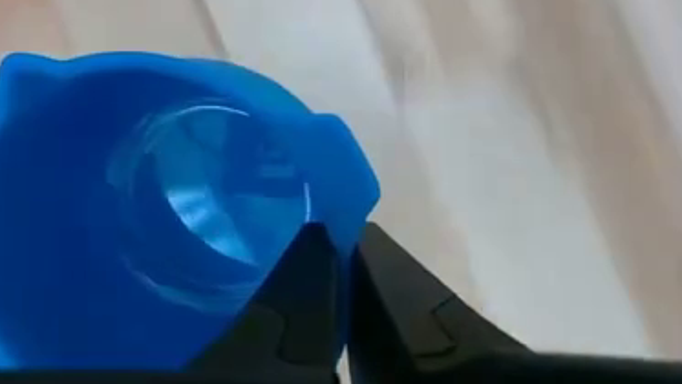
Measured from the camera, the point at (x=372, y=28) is 19.1 cm away.
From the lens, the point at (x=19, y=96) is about 9.8 cm away.
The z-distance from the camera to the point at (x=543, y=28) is 20.0 cm.
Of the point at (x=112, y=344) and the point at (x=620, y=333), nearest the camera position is the point at (x=112, y=344).
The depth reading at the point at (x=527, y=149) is 20.0 cm.
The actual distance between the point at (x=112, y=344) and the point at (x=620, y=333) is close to 16.5 cm.
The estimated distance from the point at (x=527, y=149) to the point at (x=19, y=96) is 15.6 cm.
